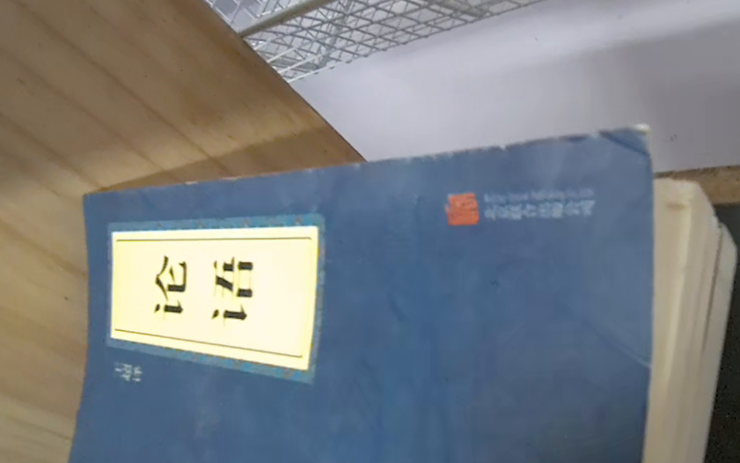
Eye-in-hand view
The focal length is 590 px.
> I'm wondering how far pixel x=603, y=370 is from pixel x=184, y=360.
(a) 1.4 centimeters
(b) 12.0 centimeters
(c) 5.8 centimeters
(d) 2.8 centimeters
b
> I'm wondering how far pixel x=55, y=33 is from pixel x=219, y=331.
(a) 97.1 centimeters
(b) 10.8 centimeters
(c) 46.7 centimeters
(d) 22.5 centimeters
b
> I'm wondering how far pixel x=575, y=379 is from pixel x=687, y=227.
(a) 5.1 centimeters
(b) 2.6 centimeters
b
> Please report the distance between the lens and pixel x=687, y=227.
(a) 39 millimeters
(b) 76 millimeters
b
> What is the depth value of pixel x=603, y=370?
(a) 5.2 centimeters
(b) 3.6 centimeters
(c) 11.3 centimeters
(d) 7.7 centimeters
d
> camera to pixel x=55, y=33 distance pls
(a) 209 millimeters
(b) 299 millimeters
a
